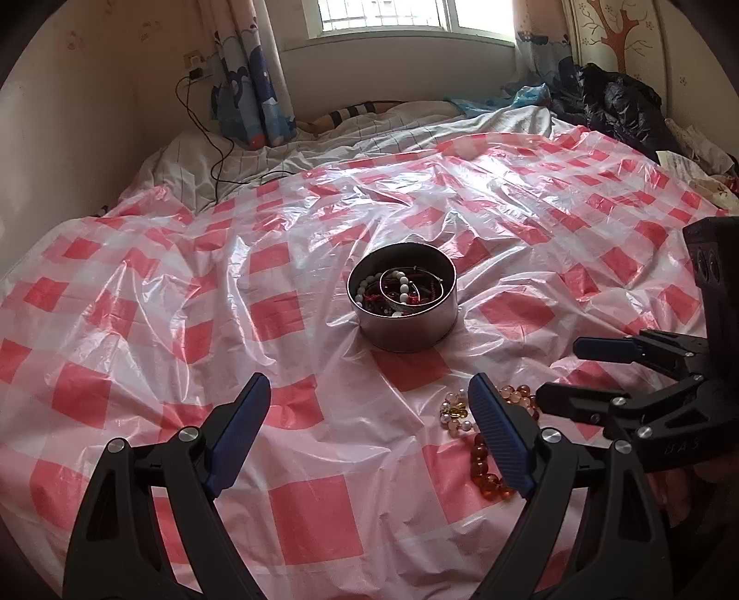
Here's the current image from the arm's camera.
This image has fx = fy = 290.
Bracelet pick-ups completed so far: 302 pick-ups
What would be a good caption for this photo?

A gripper reaches over a checked plastic sheet with beaded jewellery and a metal tin on it.

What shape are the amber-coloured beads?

Round

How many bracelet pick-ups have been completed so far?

302 pick-ups

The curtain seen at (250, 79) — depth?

About 63.4 cm

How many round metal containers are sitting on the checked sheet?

One

